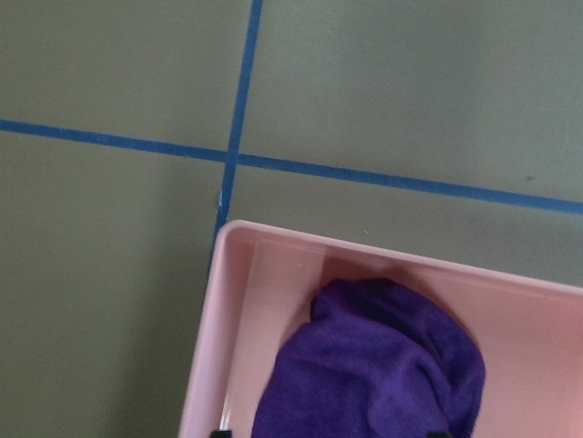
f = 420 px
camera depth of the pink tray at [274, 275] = 14.4 inches
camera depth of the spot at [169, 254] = 14.8 inches
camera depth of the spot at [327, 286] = 13.0 inches
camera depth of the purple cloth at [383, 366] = 12.1 inches
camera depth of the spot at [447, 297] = 14.1 inches
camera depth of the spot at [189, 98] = 15.1 inches
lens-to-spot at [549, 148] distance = 14.4 inches
